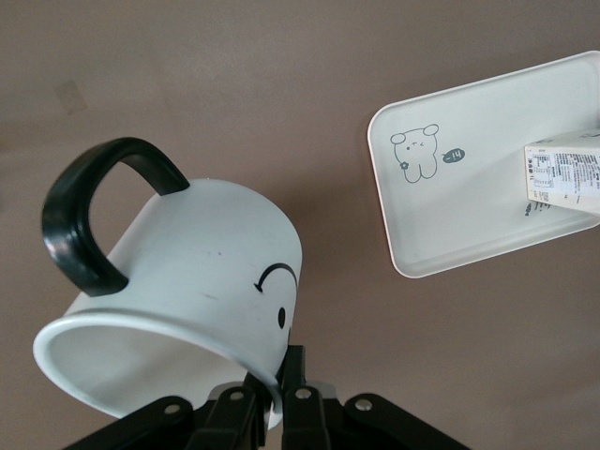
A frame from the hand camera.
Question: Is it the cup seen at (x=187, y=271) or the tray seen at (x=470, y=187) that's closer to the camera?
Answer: the cup

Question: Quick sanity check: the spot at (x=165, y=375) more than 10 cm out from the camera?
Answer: yes

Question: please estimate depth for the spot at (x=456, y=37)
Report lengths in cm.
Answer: 40.4 cm

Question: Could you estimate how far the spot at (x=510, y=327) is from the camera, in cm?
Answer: 51.7 cm

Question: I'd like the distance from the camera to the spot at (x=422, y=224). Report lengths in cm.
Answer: 45.7 cm

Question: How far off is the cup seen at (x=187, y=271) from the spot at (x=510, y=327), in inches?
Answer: 21.0 in

